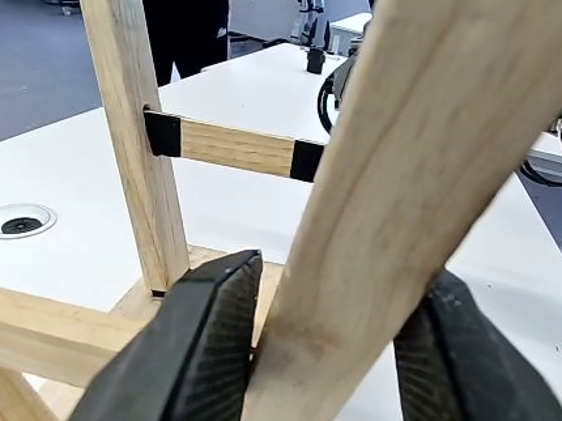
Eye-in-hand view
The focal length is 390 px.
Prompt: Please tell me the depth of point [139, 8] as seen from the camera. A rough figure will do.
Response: 21 cm

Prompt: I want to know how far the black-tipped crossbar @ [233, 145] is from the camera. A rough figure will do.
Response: 22 cm

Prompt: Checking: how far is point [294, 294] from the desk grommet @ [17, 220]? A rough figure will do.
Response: 40 cm

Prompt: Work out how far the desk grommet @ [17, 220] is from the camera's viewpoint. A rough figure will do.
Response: 39 cm

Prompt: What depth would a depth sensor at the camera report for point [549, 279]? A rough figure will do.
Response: 40 cm

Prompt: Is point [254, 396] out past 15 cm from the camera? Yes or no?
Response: no

